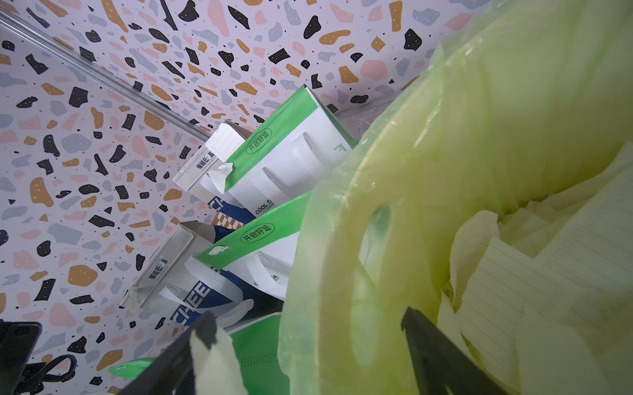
Query: Relative to my fingertips, how far to the side is the green-and-white bag at [291, 154]?
A. left: 32 mm
B. right: 32 mm
Result: A.
Query: Tell me how far into the scene the green-and-white bag at [291, 154] sits, measured from the camera.
A. 317 mm
B. 581 mm
Result: A.
